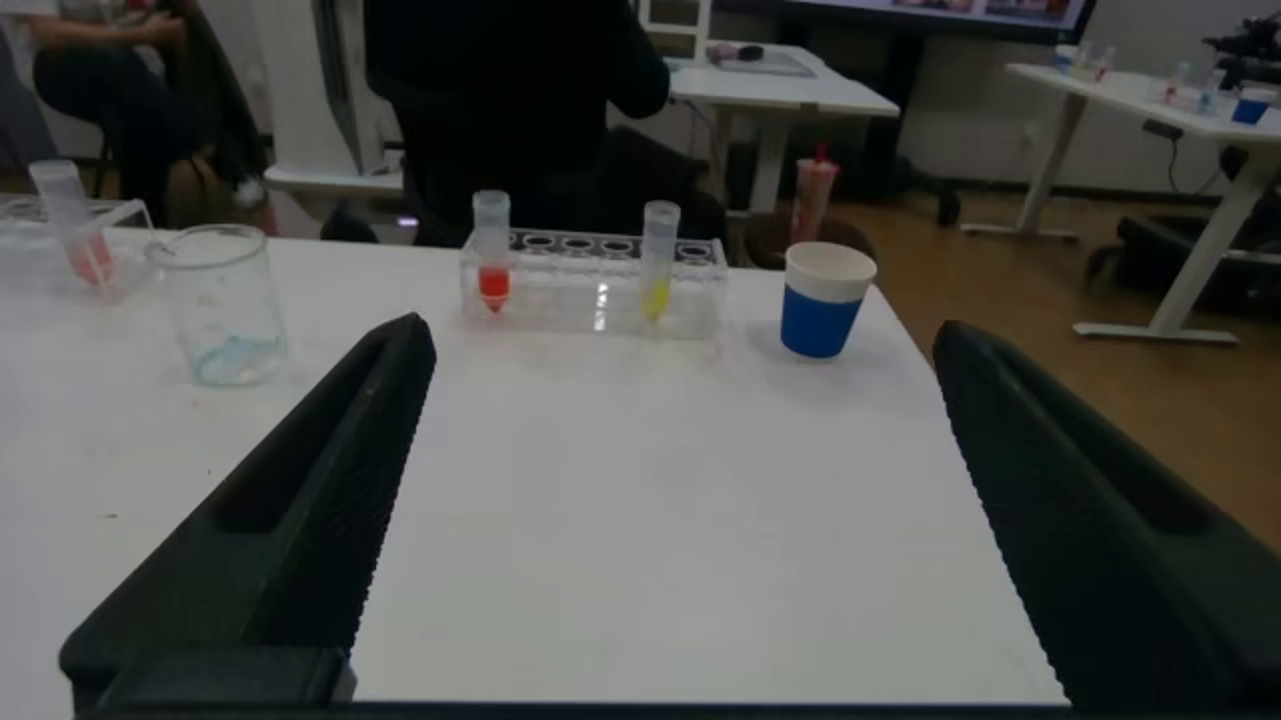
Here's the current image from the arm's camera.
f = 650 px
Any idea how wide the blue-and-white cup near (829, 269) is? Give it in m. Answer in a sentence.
In reality, the blue-and-white cup near (829, 269) is 0.064 meters wide.
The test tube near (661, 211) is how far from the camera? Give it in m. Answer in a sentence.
The test tube near (661, 211) appears at a camera distance of 0.568 meters.
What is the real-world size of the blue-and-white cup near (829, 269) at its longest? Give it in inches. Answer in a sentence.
Tip to tip, the blue-and-white cup near (829, 269) measures about 4.0 inches.
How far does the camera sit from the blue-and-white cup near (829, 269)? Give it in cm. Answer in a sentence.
The blue-and-white cup near (829, 269) sits 58.1 centimeters from the camera.
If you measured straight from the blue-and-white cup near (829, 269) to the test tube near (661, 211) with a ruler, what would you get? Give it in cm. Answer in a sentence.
The direct distance between the blue-and-white cup near (829, 269) and the test tube near (661, 211) works out to 15.9 centimeters.
